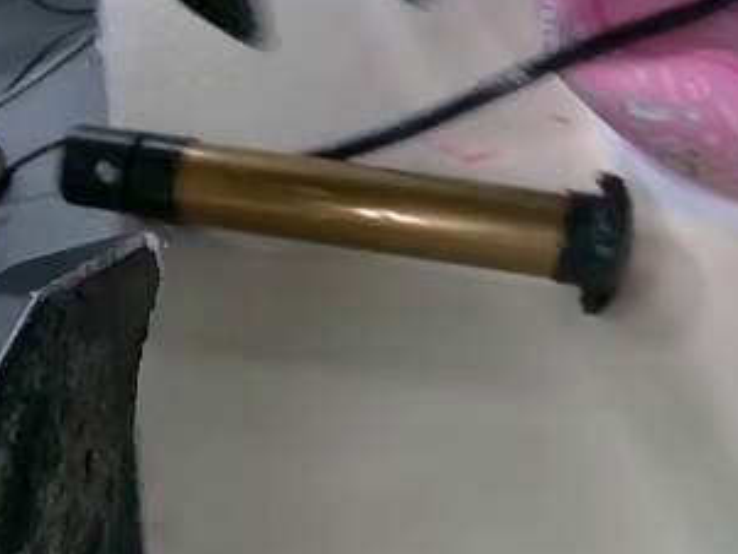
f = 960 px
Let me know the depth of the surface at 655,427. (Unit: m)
0.285 meters
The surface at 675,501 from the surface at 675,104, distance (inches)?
4.6 inches
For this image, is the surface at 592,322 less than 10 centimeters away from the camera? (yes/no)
no
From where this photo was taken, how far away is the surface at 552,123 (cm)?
35.8 centimeters
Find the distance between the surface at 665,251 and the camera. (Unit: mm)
321 millimeters
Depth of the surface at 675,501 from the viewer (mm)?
271 millimeters
